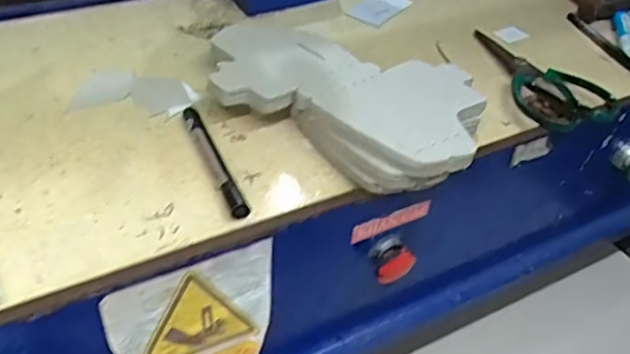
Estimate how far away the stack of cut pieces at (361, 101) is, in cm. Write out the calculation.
Opposite edges: (209, 83), (477, 143)
Actual span parallel to the image plane ≈ 25.3 cm
Apparent span = √((477 - 209)² + (143 - 83)²) = 275 px
Focal length ≈ 600 px
Depth = focal length · actual span / apparent span = 600 · 25.3 / 275 = 55.2 cm
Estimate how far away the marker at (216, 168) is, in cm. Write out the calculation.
Opposite edges: (187, 107), (243, 217)
Actual span parallel to the image plane ≈ 10.4 cm
Apparent span = √((243 - 187)² + (217 - 107)²) = 123 px
Depth = focal length · actual span / apparent span = 600 · 10.4 / 123 = 50.7 cm
